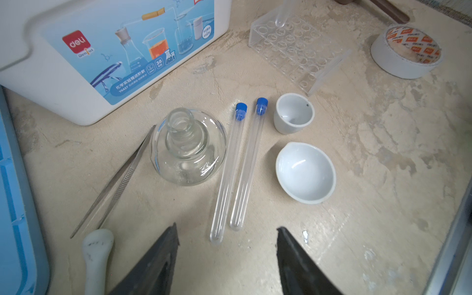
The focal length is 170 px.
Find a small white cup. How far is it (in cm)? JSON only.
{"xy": [294, 112], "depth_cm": 21.9}
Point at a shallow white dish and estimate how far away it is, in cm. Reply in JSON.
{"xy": [305, 171], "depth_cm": 19.5}
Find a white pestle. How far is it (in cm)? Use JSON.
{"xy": [96, 252], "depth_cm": 15.3}
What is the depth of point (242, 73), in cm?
26.3
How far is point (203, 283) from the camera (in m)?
0.163
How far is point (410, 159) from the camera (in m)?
0.215
